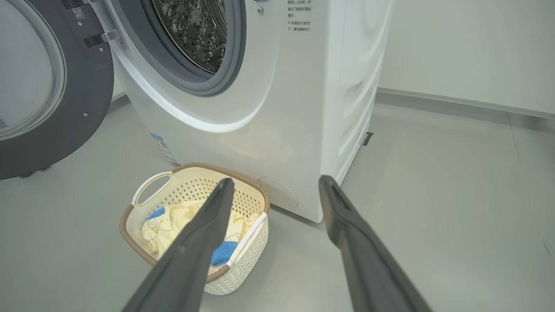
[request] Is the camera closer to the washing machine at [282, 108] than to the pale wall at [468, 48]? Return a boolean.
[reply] True
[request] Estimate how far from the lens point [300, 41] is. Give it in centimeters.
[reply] It's 25.9 centimeters away.
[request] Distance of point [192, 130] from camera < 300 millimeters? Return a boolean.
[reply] False
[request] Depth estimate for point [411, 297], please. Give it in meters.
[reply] 0.057 meters from the camera.
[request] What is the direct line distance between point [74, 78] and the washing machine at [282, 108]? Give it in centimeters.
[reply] I'd say 44.4 centimeters.
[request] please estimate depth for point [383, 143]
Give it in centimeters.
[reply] 74.0 centimeters from the camera.
